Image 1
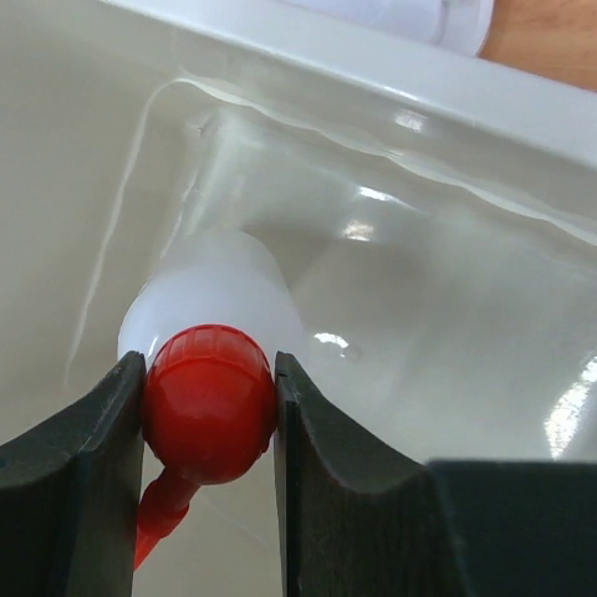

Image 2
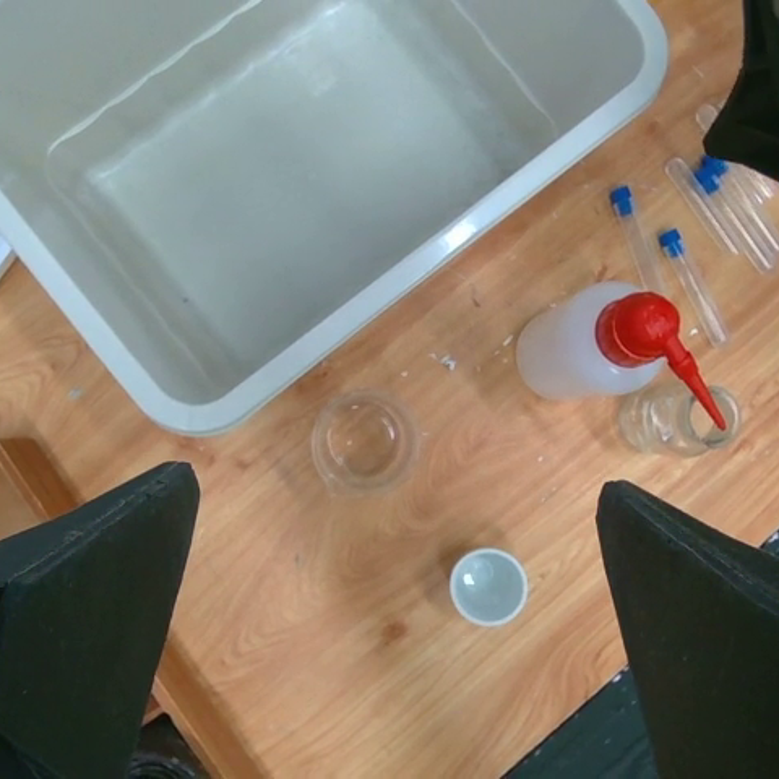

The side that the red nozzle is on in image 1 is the left.
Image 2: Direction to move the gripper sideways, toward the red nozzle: right.
